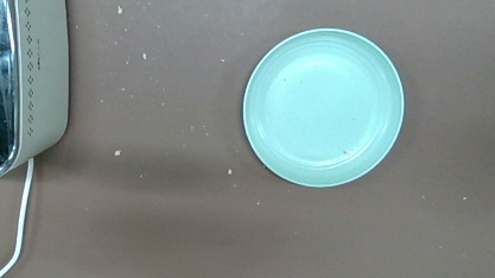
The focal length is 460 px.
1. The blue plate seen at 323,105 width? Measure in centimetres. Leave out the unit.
19.7
